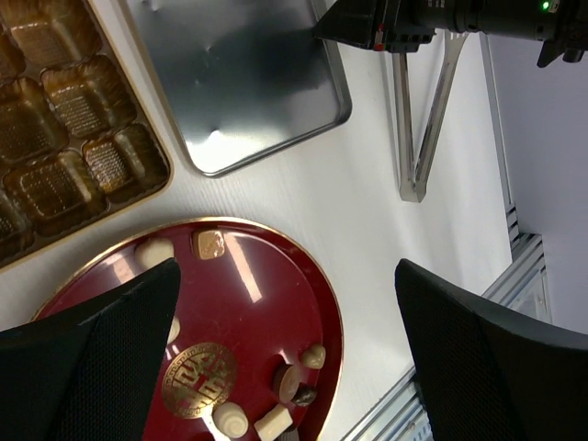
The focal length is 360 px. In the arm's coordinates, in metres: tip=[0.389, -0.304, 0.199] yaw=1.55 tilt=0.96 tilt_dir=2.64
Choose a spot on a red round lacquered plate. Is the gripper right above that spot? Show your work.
Red round lacquered plate: at (255, 303)
Going straight down, the gripper lands at: (172, 233)
Gap right in the image ~ 0.083 m
Gap up in the image ~ -0.073 m
Image right, in the arm's axes = (cos(yaw), sin(yaw)) = (cos(1.55), sin(1.55)) = (0.021, 1.000)
Image up, in the arm's axes = (-sin(yaw), cos(yaw)) = (-1.000, 0.021)
Move = gap right * image right + gap up * image up = 0.083 * (0.021, 1.000) + (-0.073) * (-1.000, 0.021) = (0.075, 0.081) m
Target = tip + move = (0.389, -0.304) + (0.075, 0.081) = (0.464, -0.223) m
Length of the move = sqrt(0.075**2 + 0.081**2) = 0.110 m
Lined up (within 0.02 m)? 0.110 >= 0.02, so no
